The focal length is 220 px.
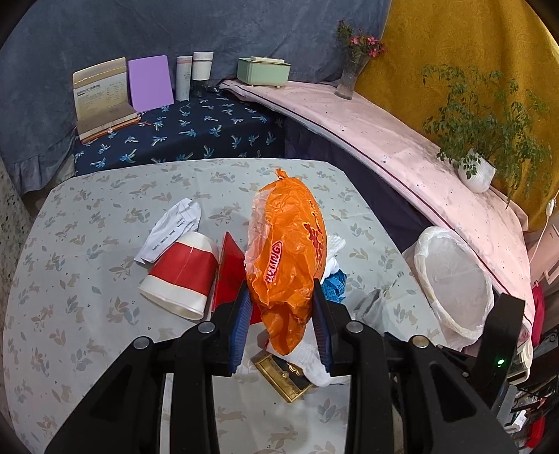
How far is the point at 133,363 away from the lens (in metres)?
0.051

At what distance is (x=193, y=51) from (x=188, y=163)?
63.9cm

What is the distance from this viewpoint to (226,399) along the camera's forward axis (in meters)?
0.165

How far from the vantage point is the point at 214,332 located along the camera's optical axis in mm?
73

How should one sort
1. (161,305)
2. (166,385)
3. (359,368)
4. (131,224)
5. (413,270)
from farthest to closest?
(413,270), (131,224), (161,305), (166,385), (359,368)

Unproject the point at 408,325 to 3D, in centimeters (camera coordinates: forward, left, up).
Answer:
(25.1, -18.1, -13.8)

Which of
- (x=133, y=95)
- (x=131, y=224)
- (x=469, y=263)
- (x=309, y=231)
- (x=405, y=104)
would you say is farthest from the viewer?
(x=405, y=104)

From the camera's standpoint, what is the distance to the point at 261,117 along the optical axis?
27.88 inches

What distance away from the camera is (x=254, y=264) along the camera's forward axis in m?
0.109

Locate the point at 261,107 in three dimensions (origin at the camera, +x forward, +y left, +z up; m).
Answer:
(0.769, 0.070, 0.463)

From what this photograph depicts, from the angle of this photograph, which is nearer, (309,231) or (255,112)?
(309,231)

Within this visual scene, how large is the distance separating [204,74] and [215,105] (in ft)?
0.551

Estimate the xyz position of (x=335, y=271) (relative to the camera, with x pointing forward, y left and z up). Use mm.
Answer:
(253, -66, -52)

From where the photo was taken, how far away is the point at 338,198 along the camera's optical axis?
1.336 feet

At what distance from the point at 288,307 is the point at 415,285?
11.57 inches

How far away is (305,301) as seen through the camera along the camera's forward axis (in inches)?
4.14

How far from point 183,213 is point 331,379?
27.6cm

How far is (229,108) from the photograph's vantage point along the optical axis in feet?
2.367

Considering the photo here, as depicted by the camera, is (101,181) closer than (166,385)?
No

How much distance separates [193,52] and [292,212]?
3.013ft

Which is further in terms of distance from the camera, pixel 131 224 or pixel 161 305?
pixel 131 224

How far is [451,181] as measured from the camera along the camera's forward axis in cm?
58.1

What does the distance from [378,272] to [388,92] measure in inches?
43.46
